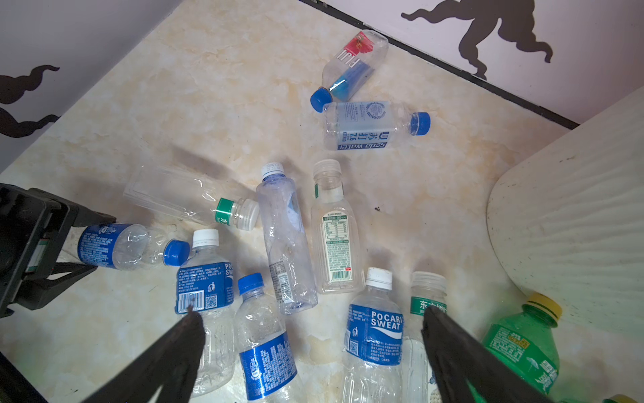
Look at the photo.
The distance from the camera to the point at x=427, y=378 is 227 millimetres.
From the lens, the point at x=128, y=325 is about 294 millimetres away.
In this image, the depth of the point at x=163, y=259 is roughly 286 millimetres.
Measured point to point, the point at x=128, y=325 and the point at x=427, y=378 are 361 millimetres apart.
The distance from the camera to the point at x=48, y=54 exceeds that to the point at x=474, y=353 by 319 millimetres.
